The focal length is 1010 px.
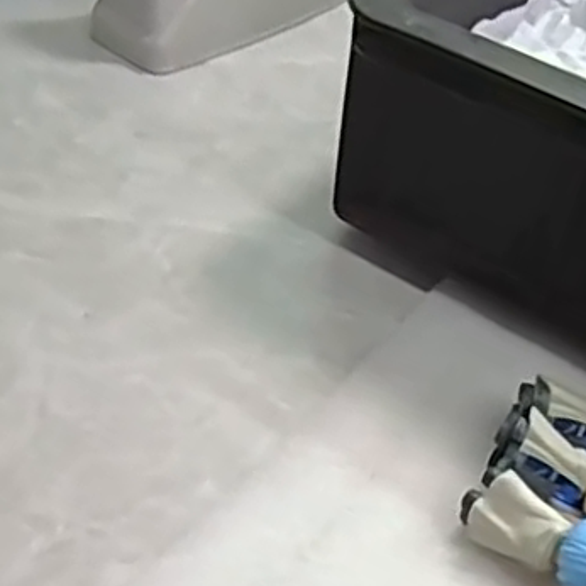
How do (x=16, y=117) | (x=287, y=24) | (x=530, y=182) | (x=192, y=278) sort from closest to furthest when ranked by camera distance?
1. (x=530, y=182)
2. (x=192, y=278)
3. (x=16, y=117)
4. (x=287, y=24)

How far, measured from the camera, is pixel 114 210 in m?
0.517

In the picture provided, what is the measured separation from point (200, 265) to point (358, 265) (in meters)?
0.077

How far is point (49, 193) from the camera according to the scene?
0.527 metres

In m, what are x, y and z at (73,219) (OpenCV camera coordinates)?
(-0.110, -0.037, 0.511)

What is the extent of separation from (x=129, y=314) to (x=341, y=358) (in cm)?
9.9

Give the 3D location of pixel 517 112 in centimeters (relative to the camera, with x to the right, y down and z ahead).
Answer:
(9.0, -7.3, 40.4)

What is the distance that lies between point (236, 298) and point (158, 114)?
0.537ft

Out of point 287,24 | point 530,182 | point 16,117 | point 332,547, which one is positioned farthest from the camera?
point 287,24

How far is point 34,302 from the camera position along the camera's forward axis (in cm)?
45.7

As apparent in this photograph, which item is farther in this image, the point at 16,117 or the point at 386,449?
the point at 16,117

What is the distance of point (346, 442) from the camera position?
409 millimetres

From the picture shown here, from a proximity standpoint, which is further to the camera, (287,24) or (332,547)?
(287,24)

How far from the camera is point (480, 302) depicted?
1.543 feet

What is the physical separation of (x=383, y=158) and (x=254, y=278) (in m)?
0.084

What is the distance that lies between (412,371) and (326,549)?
0.098 meters

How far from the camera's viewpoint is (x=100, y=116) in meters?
0.586

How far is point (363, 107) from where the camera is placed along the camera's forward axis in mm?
460

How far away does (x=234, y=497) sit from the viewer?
0.388 m

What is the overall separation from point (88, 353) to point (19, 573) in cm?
10.8

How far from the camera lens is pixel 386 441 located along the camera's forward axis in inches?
16.15

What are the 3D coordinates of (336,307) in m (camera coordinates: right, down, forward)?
(0.020, 0.007, 0.468)

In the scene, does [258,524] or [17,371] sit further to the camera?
[17,371]
